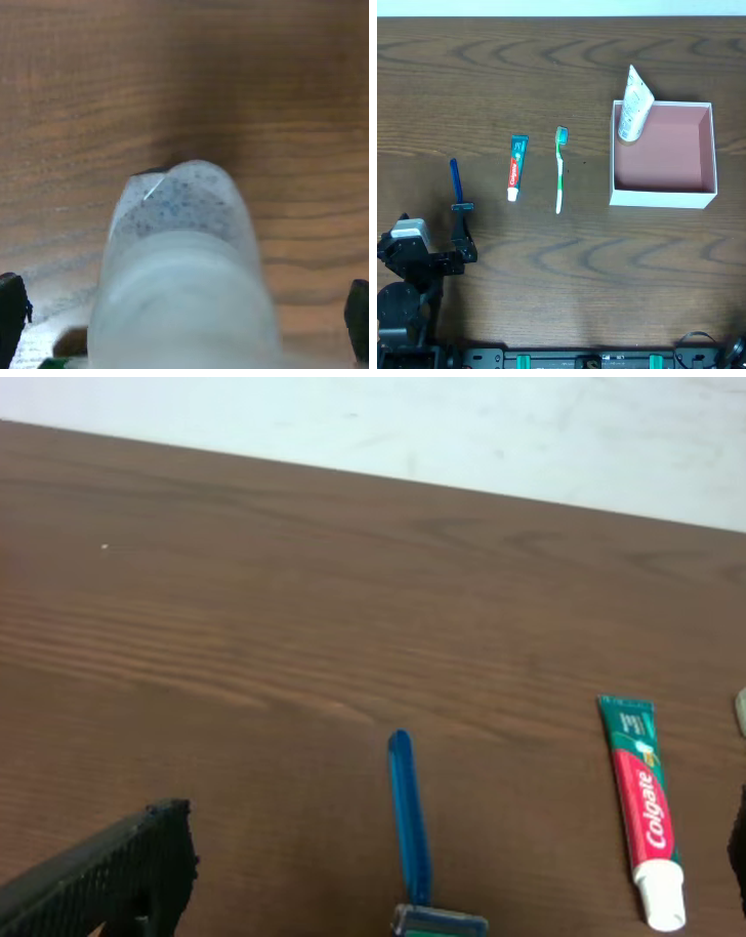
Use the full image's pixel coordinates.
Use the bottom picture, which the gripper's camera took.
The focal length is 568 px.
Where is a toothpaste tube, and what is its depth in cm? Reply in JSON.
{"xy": [644, 815], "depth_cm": 27.8}
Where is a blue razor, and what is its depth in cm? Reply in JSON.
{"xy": [403, 815], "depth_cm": 27.3}
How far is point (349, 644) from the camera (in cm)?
37.2
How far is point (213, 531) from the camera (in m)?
0.464
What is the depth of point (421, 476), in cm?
59.2
